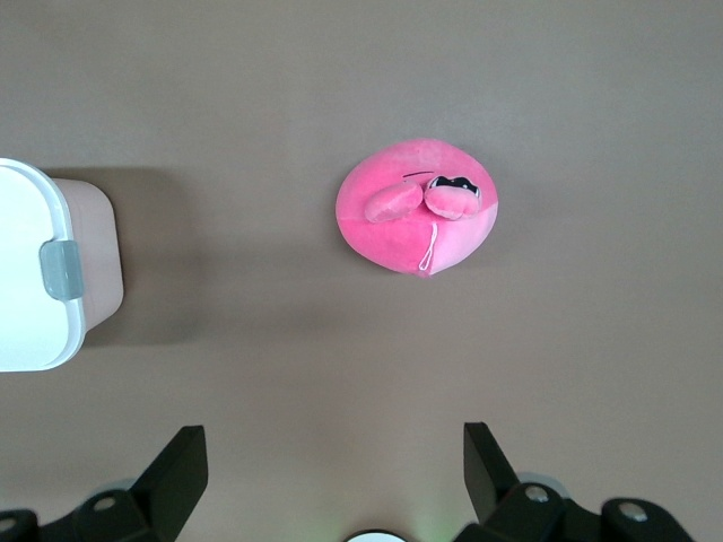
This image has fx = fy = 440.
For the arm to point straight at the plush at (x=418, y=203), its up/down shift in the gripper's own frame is 0.096 metres up.
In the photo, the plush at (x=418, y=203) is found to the right of the gripper.
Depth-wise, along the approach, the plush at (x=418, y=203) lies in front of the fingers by 0.284 metres.
